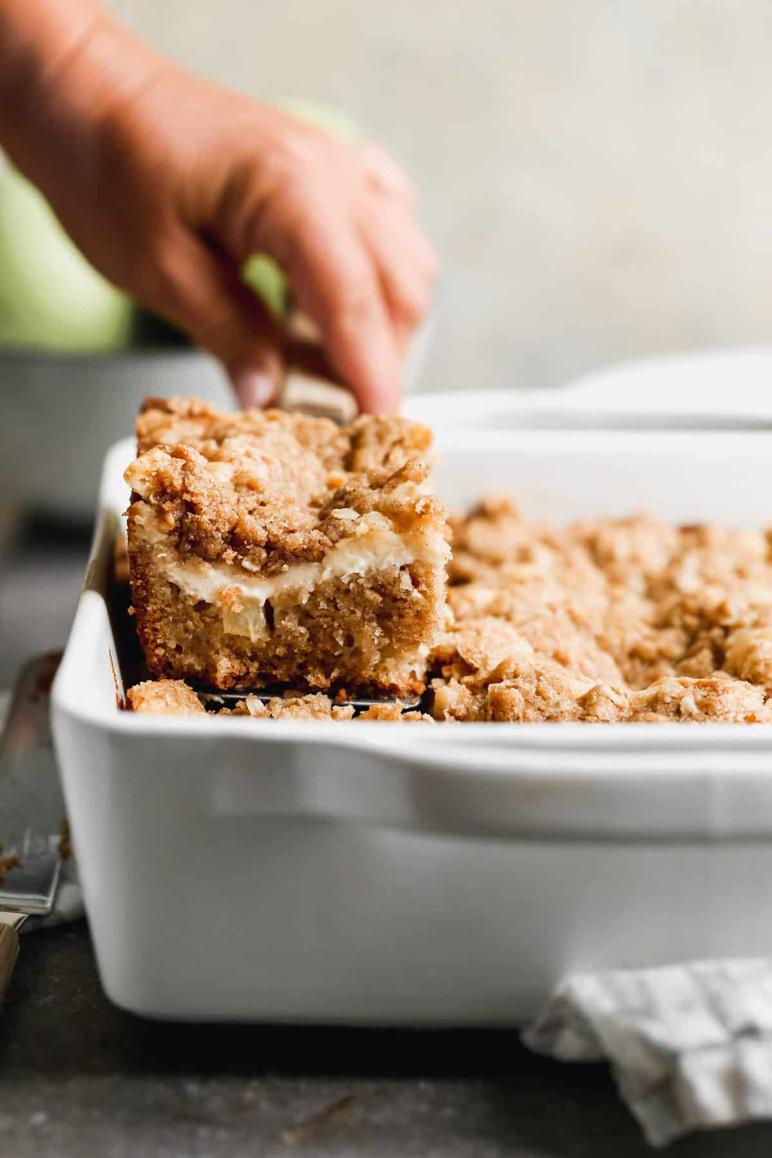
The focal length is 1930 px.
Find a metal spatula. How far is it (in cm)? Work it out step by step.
Location: (272, 695)
Edge pixels: (198, 695), (420, 704)
Size in pixels = √((420 − 198)² + (704 − 695)²) = 222 px
Actual size ≈ 4.8 cm
Distance = focal length × actual size ÷ size in pixels = 1930 × 4.8 ÷ 222 = 41.7 cm
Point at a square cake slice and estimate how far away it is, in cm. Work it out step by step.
Location: (285, 549)
Edge pixels: (132, 496), (442, 605)
Size in pixels = √((442 − 132)² + (605 − 496)²) = 329 px
Actual size ≈ 7.0 cm
Distance = focal length × actual size ÷ size in pixels = 1930 × 7.0 ÷ 329 = 41.1 cm
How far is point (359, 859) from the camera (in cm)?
36.2
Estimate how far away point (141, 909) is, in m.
0.37
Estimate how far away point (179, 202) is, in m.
0.54
